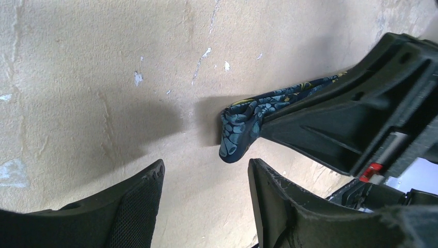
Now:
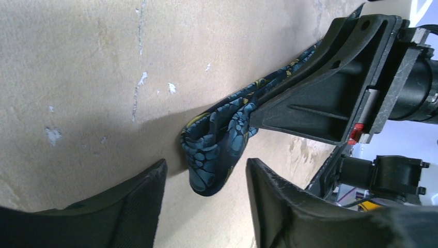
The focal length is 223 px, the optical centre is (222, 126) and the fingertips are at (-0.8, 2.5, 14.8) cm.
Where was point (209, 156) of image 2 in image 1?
[236, 130]
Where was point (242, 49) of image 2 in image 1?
[293, 48]
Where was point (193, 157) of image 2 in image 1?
[224, 127]
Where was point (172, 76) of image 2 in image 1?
[229, 56]
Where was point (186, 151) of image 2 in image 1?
[221, 120]
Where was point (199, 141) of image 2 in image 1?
[233, 116]
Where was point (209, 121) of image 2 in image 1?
[248, 106]
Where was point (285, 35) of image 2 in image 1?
[338, 44]
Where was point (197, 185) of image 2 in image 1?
[221, 151]
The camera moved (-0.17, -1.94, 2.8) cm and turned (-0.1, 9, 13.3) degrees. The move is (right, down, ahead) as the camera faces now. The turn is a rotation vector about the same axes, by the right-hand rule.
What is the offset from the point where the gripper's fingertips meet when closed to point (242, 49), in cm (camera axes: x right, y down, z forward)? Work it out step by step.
Same point in image 1: (293, 48)
Lens distortion: small
With the camera's turn undone = (293, 48) rotated by (0.1, -9, -13.3) degrees = (237, 40)
Shift in y = 40 − 49 = -9 px, too small to triangulate
Depth ≈ 19.8 cm
Right of the camera = (x − centre x) × depth ÷ focal length = (242 − 222) × 19.8 ÷ 223 = 1.8 cm
Down from the camera = (y − centre y) × depth ÷ focal length = (49 − 126) × 19.8 ÷ 223 = -6.8 cm
Offset = (right, down, depth) − fingertips = (1.8, -6.8, 19.8) − (-0.8, 2.5, 14.8) = (2.6, -9.3, 5.0) cm
If I closed now, would that point be between the fingertips? no
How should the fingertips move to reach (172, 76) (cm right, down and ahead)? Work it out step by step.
Same point in image 1: (229, 56)
Lens distortion: small
With the camera's turn undone = (229, 56) rotated by (0.1, -9, -13.3) degrees = (177, 59)
Shift in y = 59 − 76 = -17 px
Pixels from centre = 59 − 126 = -67 px
Depth = (focal length × move down − pixels from centre × move ahead) ÷ shift = (223 × (-1.94) − (-67) × 2.8) ÷ (-17) = (-432.62 − (-187.6)) ÷ (-17) = -245.02 ÷ (-17) = 14.4 cm
Right of the camera = (x − centre x) × depth ÷ focal length = (172 − 222) × 14.4 ÷ 223 = -3.2 cm
Down from the camera = (y − centre y) × depth ÷ focal length = (76 − 126) × 14.4 ÷ 223 = -3.2 cm
Offset = (right, down, depth) − fingertips = (-3.2, -3.2, 14.4) − (-0.8, 2.5, 14.8) = (-2.4, -5.7, -0.4) cm
If I closed now, would that point be between the fingertips? no
